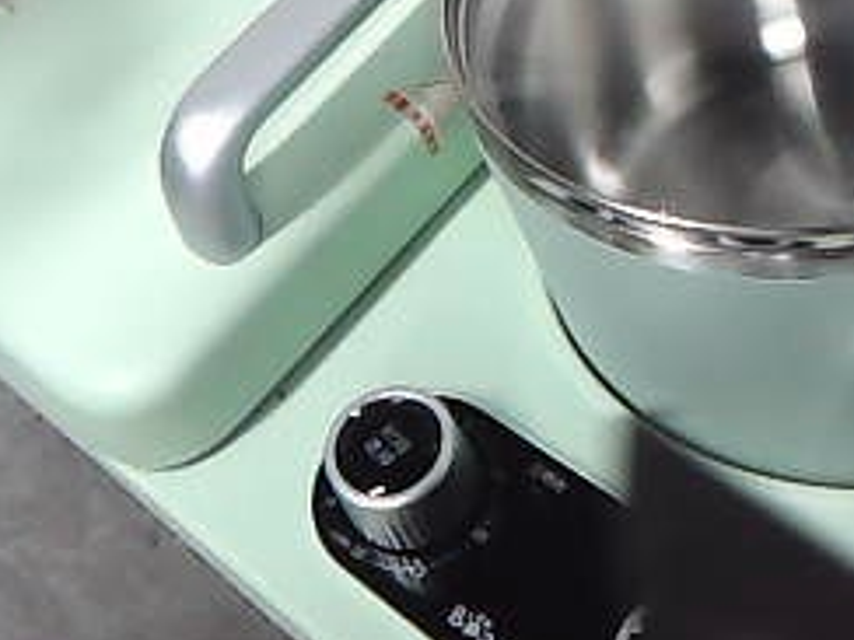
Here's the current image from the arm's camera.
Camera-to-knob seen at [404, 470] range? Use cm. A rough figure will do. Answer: That's 37 cm.
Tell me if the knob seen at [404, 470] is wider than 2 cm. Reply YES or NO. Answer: YES
